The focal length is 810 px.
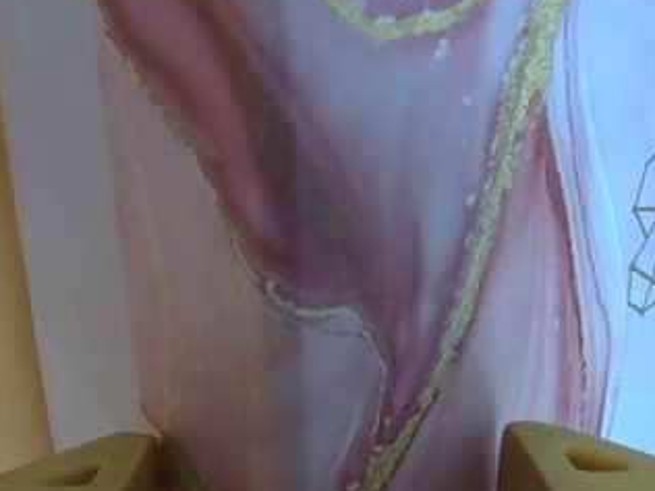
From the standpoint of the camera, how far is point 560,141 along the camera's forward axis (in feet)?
0.298

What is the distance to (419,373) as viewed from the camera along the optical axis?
8.7 cm

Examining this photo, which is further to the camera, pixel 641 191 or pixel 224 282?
pixel 641 191

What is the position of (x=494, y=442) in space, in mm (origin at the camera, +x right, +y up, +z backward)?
(20, -23, -98)

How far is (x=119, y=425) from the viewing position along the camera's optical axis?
0.365 feet

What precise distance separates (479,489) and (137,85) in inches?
2.41

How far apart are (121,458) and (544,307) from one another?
0.164 feet

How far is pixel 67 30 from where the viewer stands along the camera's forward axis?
9.4 centimetres

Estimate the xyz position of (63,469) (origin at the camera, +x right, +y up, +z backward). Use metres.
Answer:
(-0.027, -0.022, -0.083)

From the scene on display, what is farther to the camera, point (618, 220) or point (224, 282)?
point (618, 220)

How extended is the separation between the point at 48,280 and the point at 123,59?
0.154ft

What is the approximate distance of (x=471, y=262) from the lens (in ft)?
0.282

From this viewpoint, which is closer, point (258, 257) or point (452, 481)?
point (258, 257)

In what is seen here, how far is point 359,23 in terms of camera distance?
0.230 feet

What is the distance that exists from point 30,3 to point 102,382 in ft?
0.168

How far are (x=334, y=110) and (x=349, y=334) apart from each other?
2.2 cm

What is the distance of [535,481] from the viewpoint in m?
0.082

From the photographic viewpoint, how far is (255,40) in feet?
0.221

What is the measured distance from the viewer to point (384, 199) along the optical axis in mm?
77

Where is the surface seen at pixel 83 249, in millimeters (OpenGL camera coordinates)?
(-32, 0, -106)
